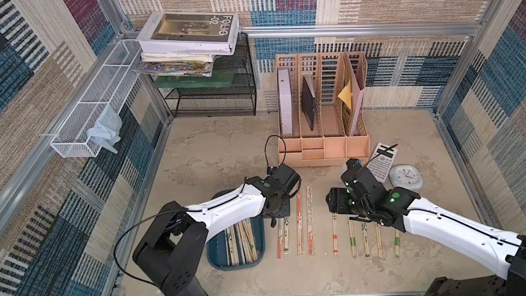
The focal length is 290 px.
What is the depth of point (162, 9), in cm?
91.2
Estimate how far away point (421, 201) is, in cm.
57.2
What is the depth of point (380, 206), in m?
0.59
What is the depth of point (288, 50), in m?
1.06
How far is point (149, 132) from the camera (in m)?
1.14
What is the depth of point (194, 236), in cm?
45.4
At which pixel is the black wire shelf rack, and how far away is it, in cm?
(240, 100), 122.2 cm
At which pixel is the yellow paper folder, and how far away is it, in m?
(344, 95), 0.919 m
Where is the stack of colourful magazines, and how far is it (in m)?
(156, 64), 0.840 m
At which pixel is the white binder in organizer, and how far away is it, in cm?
(284, 85), 103.9 cm
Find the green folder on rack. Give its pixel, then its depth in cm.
(220, 79), 104.9 cm
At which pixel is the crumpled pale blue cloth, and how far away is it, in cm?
(106, 131), 67.6 cm
